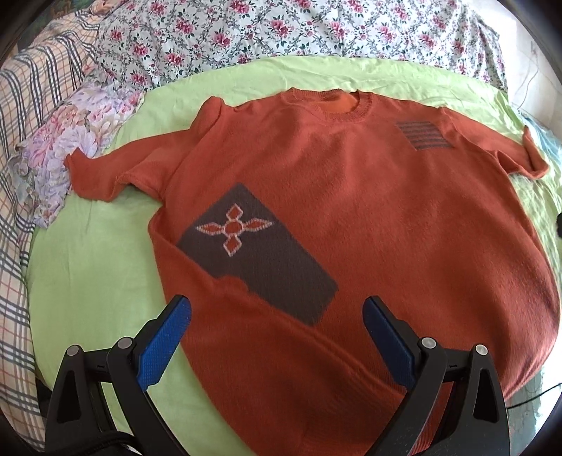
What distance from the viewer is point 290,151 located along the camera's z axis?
25.2cm

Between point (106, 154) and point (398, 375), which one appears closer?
point (398, 375)

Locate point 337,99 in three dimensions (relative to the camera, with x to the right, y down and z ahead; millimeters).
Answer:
(111, -249, 326)

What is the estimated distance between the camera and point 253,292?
6.62 inches

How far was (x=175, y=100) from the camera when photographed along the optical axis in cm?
40.1

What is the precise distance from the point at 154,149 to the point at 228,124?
5.99 inches

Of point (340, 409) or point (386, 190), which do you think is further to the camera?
point (386, 190)

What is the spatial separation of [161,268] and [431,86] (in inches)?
25.35

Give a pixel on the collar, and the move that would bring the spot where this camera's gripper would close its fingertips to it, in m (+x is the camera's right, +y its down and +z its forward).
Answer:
(329, 102), offset (0.095, -0.271, 0.191)

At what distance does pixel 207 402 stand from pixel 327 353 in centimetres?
10.4

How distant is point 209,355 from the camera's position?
136mm

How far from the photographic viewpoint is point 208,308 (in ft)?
0.49

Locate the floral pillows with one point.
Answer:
(281, 31)

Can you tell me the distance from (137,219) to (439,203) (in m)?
0.37

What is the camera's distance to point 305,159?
0.25 metres

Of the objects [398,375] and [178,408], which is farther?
[178,408]

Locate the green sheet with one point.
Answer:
[90,280]

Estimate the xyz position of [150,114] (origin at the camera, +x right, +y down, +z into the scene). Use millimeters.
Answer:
(-305, -294, 398)

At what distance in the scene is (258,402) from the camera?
0.12 meters

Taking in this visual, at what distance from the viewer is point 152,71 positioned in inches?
15.88

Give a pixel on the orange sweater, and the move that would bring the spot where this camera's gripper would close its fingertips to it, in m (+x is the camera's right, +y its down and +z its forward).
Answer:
(351, 218), offset (0.072, -0.052, 0.068)
